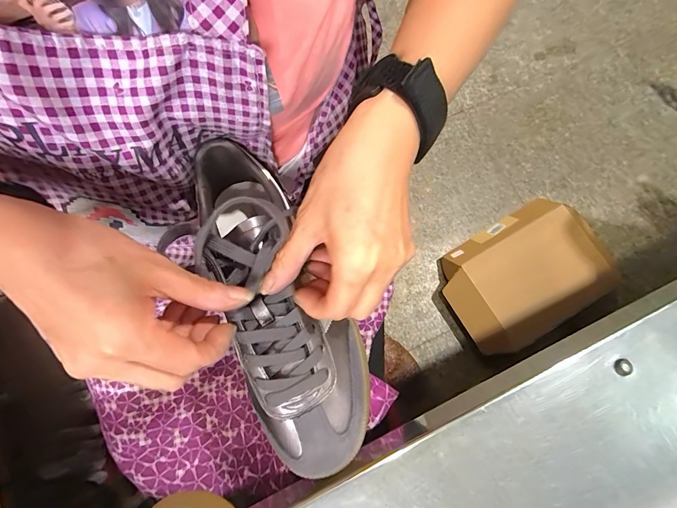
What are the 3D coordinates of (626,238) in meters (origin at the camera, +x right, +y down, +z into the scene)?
(0.881, -0.048, 1.034)

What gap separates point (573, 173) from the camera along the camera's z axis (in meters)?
1.095

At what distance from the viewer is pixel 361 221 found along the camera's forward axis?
17.9 centimetres

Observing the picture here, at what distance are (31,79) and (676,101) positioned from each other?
1728 millimetres

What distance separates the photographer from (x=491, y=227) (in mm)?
1022

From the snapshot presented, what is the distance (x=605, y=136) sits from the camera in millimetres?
1133

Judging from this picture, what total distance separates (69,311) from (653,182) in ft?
4.849

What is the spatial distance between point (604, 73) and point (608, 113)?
23.3 cm

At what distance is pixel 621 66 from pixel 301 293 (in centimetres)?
166.0

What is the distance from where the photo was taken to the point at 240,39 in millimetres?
179

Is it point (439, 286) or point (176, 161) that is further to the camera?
point (439, 286)

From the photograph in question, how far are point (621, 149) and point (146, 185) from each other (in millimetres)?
1417

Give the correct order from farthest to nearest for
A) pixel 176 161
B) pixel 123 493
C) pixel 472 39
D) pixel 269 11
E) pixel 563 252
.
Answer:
pixel 563 252, pixel 123 493, pixel 176 161, pixel 472 39, pixel 269 11

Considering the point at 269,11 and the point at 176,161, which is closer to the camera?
the point at 269,11

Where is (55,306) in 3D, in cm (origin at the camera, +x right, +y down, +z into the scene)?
(-13.3, 2.4, 15.8)

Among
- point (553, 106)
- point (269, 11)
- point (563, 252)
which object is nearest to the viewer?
point (269, 11)

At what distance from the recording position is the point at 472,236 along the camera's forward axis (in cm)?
98.7

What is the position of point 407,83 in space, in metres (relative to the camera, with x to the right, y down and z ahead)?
(0.037, -0.091, 0.181)

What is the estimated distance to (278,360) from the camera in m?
0.226

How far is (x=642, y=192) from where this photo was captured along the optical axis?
107.2 centimetres

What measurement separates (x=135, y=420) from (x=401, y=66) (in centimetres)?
43.6

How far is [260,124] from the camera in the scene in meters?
0.227

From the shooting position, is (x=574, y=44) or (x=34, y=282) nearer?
(x=34, y=282)
